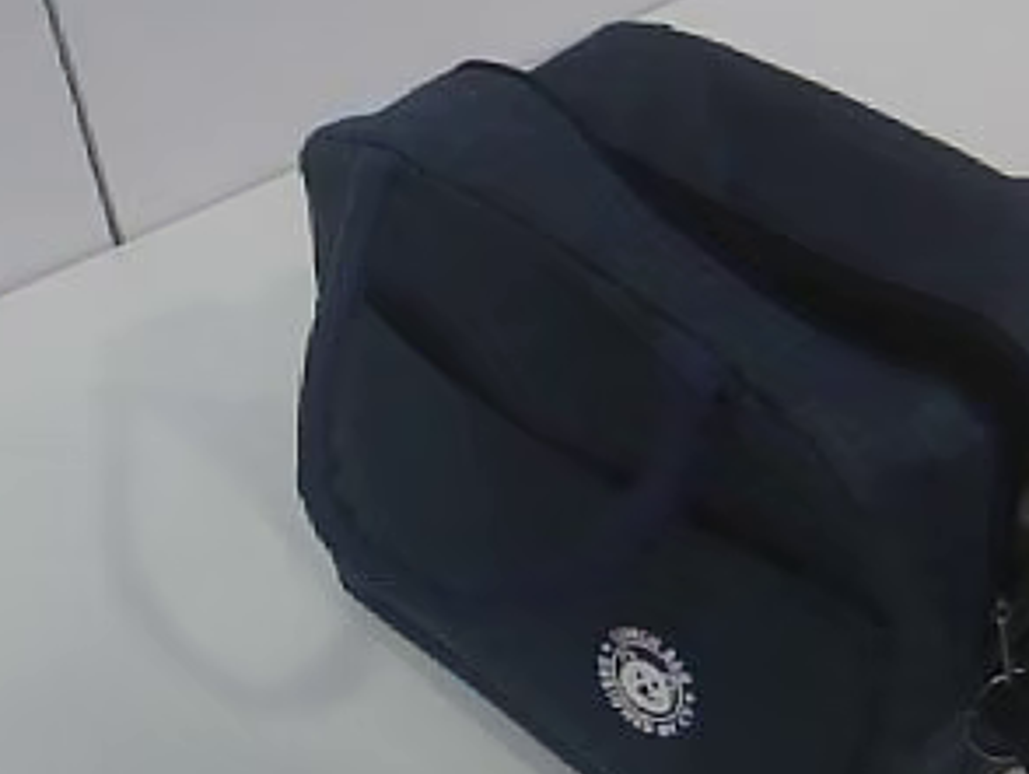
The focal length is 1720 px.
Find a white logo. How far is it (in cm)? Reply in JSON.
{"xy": [642, 674], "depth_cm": 46.7}
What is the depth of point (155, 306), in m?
0.70
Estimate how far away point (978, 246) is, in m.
0.42
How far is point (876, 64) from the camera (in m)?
0.82
